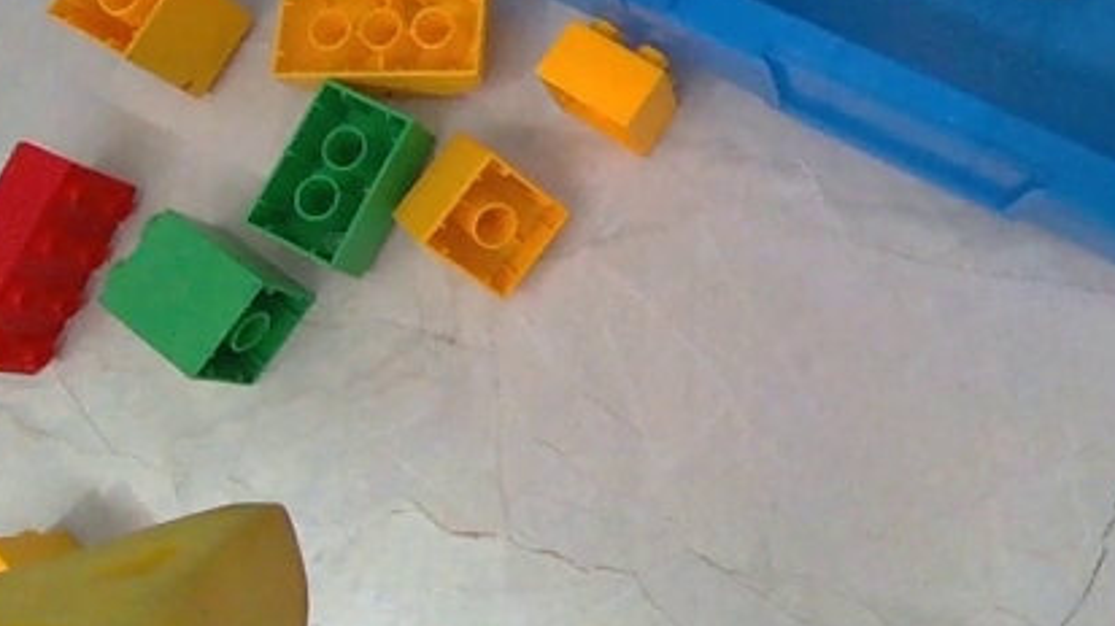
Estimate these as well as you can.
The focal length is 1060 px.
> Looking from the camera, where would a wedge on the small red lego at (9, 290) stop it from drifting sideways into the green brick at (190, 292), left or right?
Right.
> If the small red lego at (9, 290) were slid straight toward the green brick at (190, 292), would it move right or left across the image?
Right.
